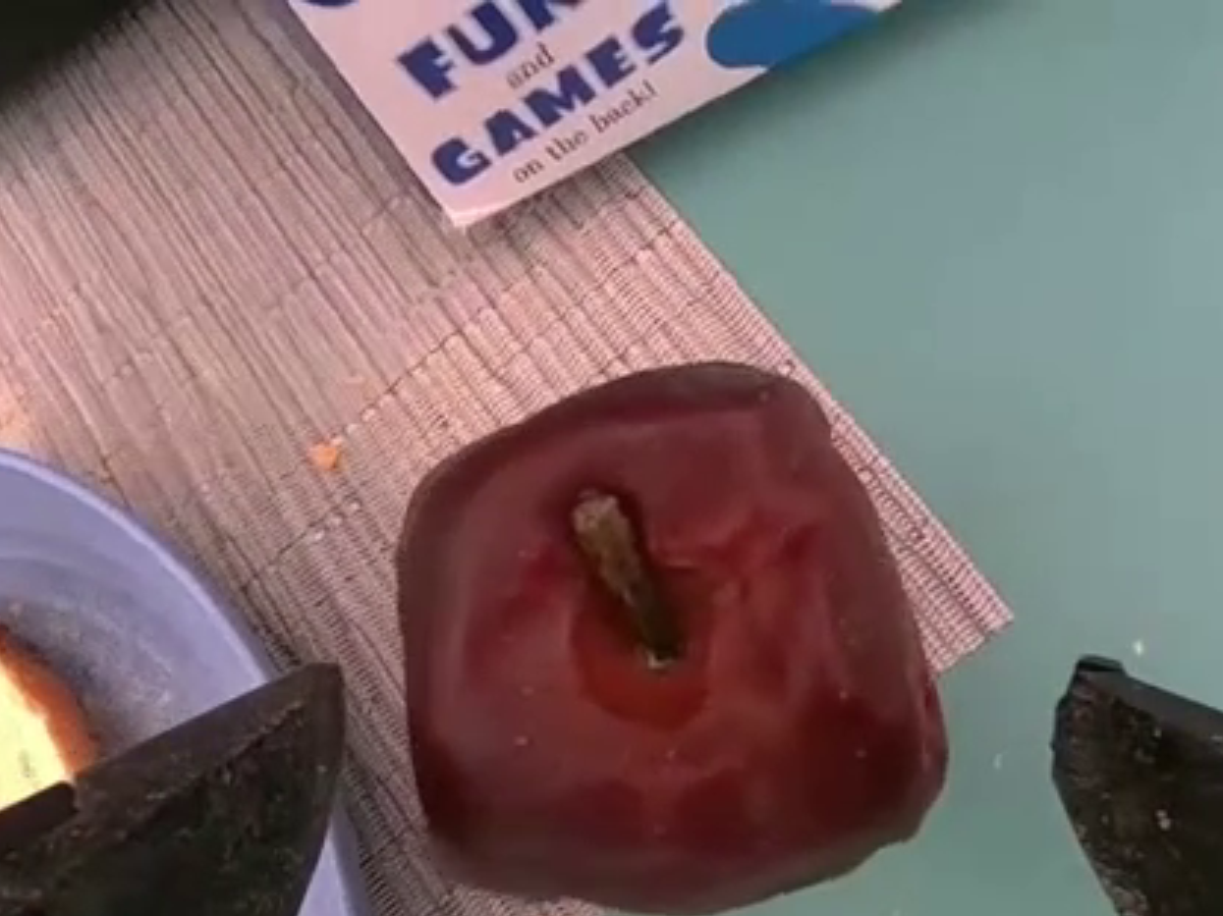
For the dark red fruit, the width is 49 millimeters.
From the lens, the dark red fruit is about 88 millimeters away.
